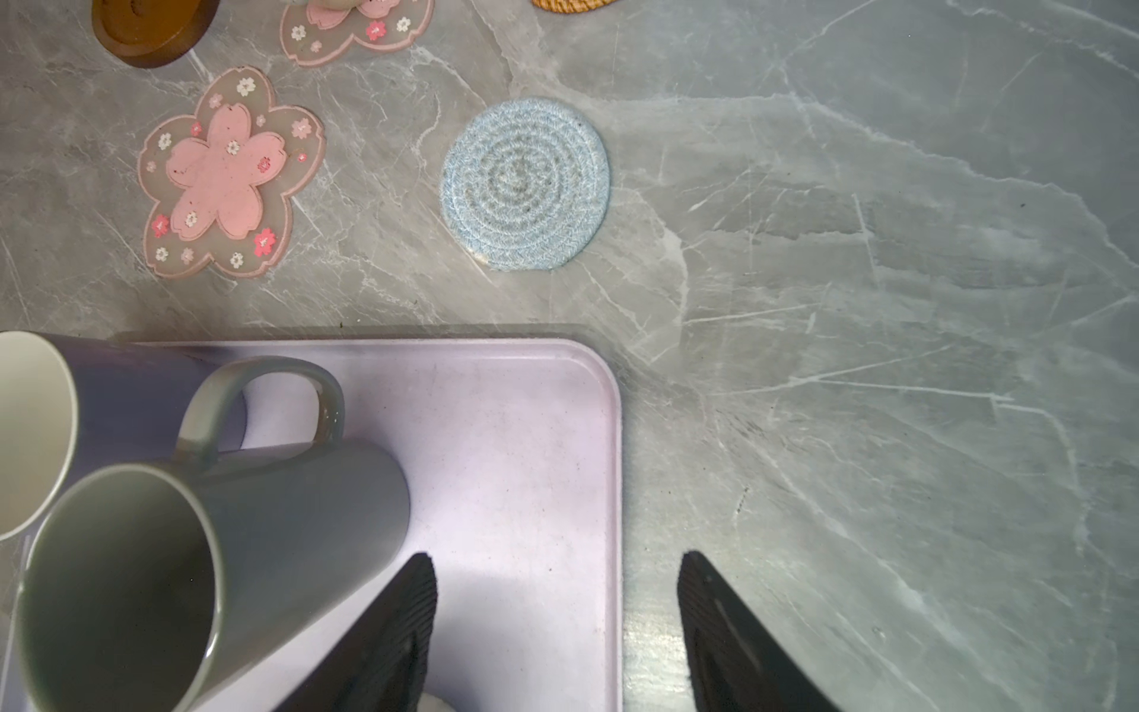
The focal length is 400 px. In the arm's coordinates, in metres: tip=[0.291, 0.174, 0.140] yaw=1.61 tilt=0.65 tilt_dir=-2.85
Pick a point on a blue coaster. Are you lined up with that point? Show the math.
Blue coaster: at (524, 194)
Going straight down, the gripper lands at: (596, 482)
Error right in the image ≈ -0.040 m
Error up in the image ≈ 0.157 m
Image right, in the arm's axes = (cos(yaw), sin(yaw)) = (cos(1.61), sin(1.61)) = (-0.039, 0.999)
Image up, in the arm's axes = (-sin(yaw), cos(yaw)) = (-0.999, -0.039)
Move = error right × image right + error up × image up = -0.040 × (-0.039, 0.999) + 0.157 × (-0.999, -0.039) = (-0.155, -0.046) m
New position = tip + move = (0.291, 0.174) + (-0.155, -0.046) = (0.136, 0.128) m
Distance to move = √((-0.155)² + (-0.046)²) = 0.162 m
Lined up (within 0.02 m)? 0.162 ≥ 0.02, so no
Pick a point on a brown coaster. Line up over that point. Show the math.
Brown coaster: at (227, 161)
Going straight down, the gripper lands at: (596, 482)
Error right in the image ≈ -0.261 m
Error up in the image ≈ 0.203 m
Image right, in the arm's axes = (cos(yaw), sin(yaw)) = (cos(1.61), sin(1.61)) = (-0.039, 0.999)
Image up, in the arm's axes = (-sin(yaw), cos(yaw)) = (-0.999, -0.039)
Move = error right × image right + error up × image up = -0.261 × (-0.039, 0.999) + 0.203 × (-0.999, -0.039) = (-0.193, -0.269) m
New position = tip + move = (0.291, 0.174) + (-0.193, -0.269) = (0.098, -0.095) m
Distance to move = √((-0.193)² + (-0.269)²) = 0.331 m
Lined up before moving (within 0.02 m)? 0.331 ≥ 0.02, so no
